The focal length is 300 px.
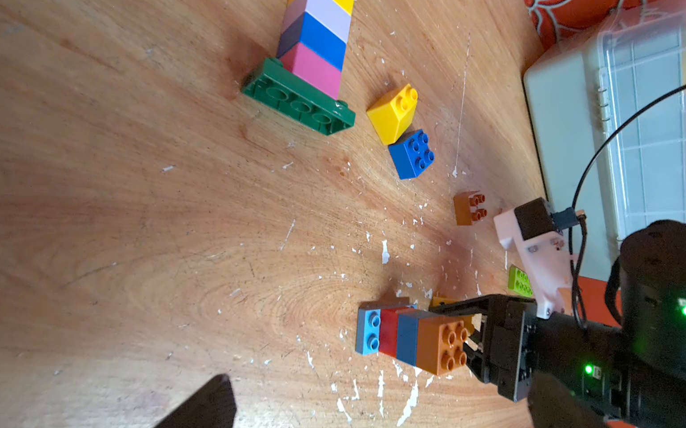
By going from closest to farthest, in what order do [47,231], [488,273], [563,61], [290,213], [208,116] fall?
[47,231]
[208,116]
[290,213]
[488,273]
[563,61]

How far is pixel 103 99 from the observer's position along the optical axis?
0.152 m

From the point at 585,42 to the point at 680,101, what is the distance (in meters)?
0.137

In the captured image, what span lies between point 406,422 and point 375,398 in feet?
0.173

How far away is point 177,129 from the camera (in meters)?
0.169

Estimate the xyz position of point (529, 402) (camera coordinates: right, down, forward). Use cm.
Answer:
(5.9, 5.6, 8.7)

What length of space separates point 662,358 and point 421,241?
184mm

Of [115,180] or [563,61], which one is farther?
[563,61]

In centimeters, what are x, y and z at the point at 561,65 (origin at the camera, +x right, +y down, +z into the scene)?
(31.9, -20.4, 40.3)

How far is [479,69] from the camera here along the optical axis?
0.377m

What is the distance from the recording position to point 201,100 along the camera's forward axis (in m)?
0.177

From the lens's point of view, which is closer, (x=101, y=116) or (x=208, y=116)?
(x=101, y=116)

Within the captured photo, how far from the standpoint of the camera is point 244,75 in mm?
191

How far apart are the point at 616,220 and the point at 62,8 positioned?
0.639 meters

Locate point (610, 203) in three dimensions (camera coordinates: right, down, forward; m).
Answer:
(0.430, -0.016, 0.430)

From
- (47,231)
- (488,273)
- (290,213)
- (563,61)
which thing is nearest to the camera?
(47,231)

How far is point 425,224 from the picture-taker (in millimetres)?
297

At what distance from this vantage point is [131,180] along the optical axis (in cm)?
15.7

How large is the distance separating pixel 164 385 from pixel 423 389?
226 millimetres

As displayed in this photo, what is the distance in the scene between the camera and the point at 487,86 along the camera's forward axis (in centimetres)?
38.9

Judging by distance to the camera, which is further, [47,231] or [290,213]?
[290,213]

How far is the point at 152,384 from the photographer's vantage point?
0.158 m

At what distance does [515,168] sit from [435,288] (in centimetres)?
26.0
